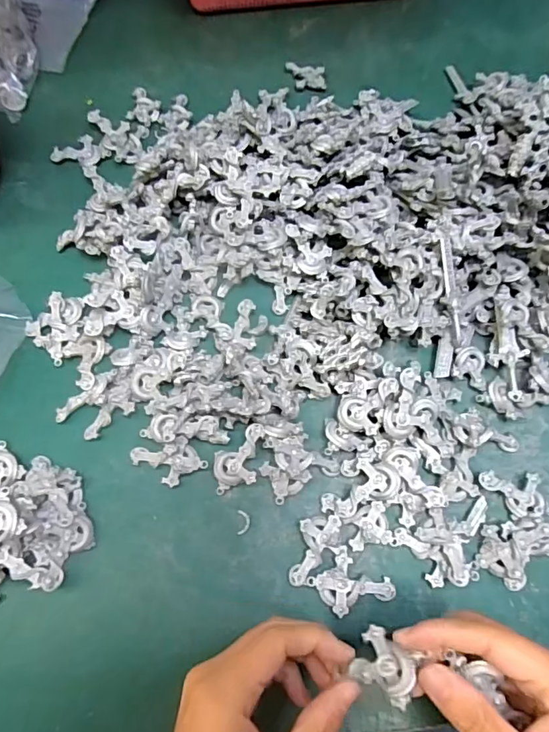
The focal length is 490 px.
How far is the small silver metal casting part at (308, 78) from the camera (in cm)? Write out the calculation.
Edges: (285, 70), (325, 76)
Real span ~ 4.0 cm
Span in pixels = sqrt((325 - 285)**2 + (76 - 70)**2) = 40 px
Depth = focal length * real span / span in pixels = 490 * 4.0 / 40 = 49.0 cm
